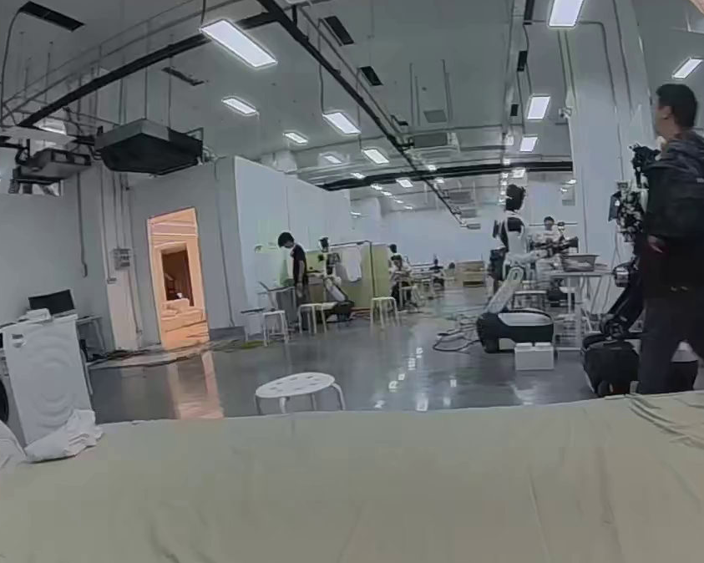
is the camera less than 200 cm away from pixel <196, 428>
yes
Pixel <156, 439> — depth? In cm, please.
approx. 117 cm
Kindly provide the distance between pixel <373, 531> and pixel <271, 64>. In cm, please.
approx. 565 cm
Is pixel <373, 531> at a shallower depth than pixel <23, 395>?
yes
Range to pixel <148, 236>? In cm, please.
approx. 785 cm
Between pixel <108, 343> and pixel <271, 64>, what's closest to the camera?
pixel <271, 64>
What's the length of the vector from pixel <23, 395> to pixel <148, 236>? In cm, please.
approx. 590 cm
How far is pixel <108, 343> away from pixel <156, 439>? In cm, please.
approx. 721 cm
